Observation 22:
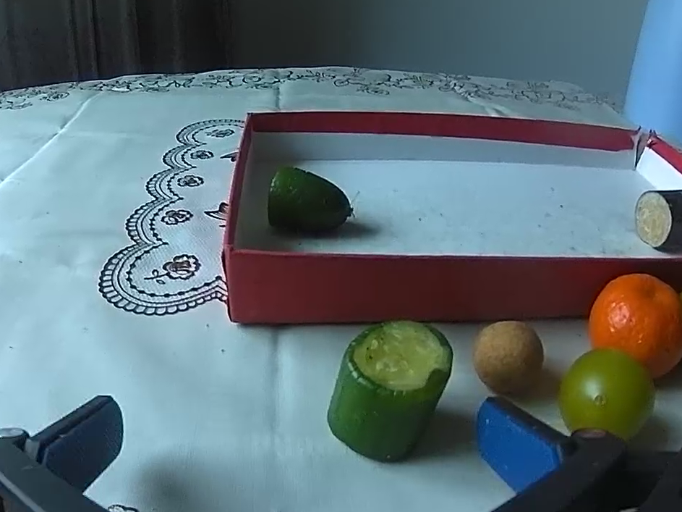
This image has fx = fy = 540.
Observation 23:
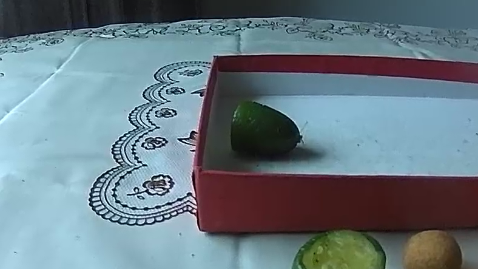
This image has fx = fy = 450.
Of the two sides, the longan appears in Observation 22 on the right.
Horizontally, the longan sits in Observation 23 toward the right.
